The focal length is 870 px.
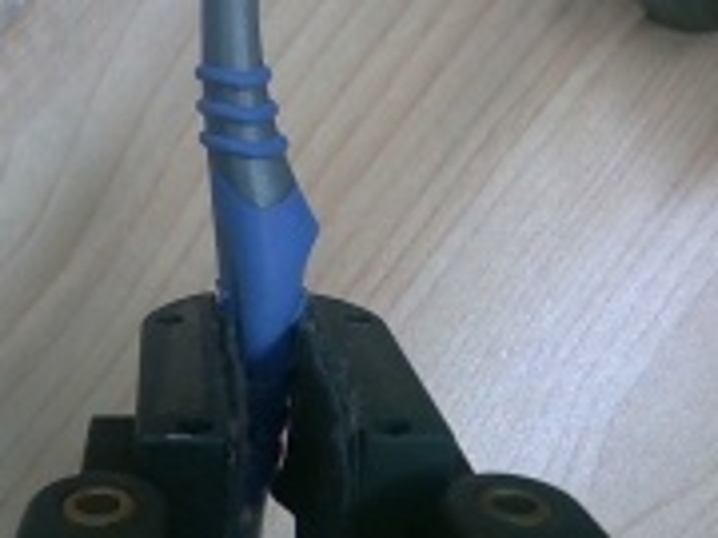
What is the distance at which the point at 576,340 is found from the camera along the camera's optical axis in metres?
0.174

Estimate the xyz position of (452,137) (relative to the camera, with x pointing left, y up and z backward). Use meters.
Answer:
(-0.017, 0.025, -0.177)

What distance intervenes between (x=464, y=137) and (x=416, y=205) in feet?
0.054

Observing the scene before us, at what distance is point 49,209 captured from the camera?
0.157 m

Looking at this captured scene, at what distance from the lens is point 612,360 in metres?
0.174

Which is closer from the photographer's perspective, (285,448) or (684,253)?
(285,448)

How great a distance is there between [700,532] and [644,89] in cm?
8.5

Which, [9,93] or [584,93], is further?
[584,93]

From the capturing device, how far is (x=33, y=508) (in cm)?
6.7

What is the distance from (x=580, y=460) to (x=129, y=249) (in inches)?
3.64

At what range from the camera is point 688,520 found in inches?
6.74

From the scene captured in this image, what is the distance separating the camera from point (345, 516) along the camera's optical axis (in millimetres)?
77

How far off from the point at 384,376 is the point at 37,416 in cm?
8.8

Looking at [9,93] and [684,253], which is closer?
[9,93]

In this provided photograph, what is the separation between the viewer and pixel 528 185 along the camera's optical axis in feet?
0.584

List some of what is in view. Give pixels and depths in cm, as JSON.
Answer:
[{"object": "toothbrush", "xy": [253, 245], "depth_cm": 9.5}]

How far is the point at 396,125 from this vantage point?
175 millimetres

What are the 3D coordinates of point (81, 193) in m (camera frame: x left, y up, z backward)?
(0.052, 0.015, -0.159)
